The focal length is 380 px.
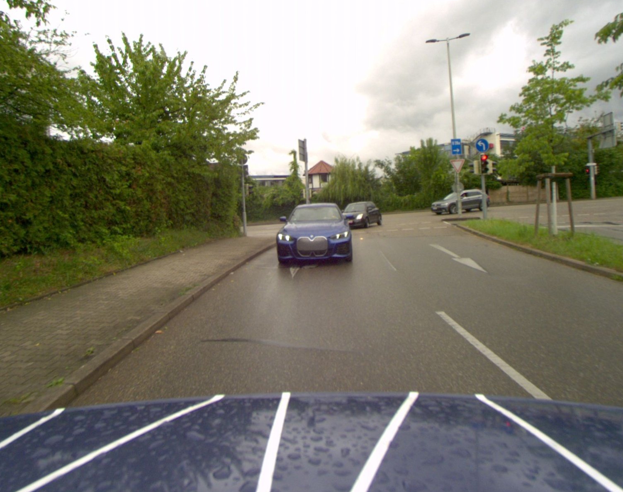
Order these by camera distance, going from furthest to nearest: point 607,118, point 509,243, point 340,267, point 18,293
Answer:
1. point 607,118
2. point 509,243
3. point 340,267
4. point 18,293

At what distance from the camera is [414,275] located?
825cm

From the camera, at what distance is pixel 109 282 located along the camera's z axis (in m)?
7.54

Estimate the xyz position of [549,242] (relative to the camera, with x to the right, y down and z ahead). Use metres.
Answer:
(6.18, -0.16, 10.40)

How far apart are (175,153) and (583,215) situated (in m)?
20.4

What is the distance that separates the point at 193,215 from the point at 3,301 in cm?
833

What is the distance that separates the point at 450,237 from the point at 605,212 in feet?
40.8

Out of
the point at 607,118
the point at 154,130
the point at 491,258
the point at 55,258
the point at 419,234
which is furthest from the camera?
the point at 607,118

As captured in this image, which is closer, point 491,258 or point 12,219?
point 12,219

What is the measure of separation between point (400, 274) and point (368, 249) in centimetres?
390

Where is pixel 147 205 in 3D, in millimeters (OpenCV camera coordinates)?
(-4732, -1173, 10464)

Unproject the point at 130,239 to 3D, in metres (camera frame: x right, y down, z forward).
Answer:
(-4.97, -0.20, 10.03)

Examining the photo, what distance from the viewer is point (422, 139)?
42589mm

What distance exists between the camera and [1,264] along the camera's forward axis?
6375mm

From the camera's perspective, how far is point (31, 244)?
6.71 metres

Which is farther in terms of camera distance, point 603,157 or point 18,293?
point 603,157

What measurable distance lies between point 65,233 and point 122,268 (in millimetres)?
1380

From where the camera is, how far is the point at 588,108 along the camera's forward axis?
9.22 m

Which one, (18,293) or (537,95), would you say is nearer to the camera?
(18,293)

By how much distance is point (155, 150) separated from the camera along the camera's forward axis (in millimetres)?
13158

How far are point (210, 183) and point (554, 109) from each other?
11702 mm

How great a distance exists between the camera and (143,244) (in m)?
10.5

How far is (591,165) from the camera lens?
3797 cm
